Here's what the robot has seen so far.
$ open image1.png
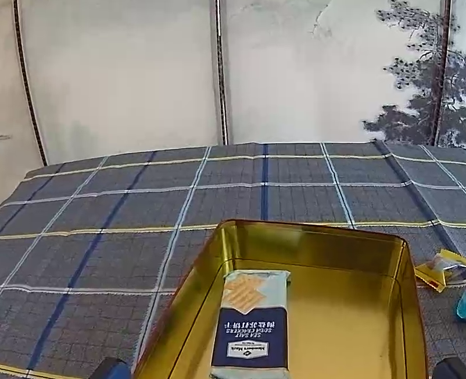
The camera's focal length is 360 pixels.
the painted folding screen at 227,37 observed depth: 72.9 centimeters
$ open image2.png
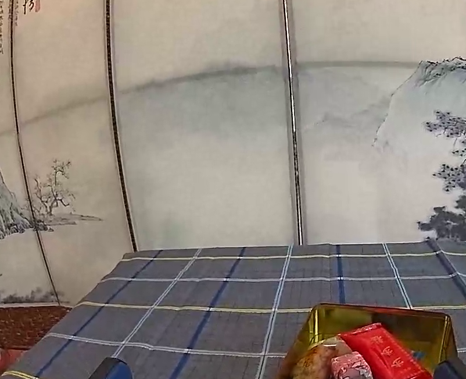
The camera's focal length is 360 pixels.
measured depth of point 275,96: 88.3 centimeters
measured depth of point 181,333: 48.4 centimeters
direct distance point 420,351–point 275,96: 69.0 centimeters
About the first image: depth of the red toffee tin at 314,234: 32.4 centimeters
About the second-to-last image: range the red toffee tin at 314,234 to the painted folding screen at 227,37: 56.0 centimeters
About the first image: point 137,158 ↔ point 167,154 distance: 6.0 centimeters
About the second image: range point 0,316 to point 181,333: 143.0 centimeters
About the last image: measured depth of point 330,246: 75.8 centimeters
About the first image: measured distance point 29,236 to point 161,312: 28.4 centimeters
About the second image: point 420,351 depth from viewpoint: 35.9 centimeters
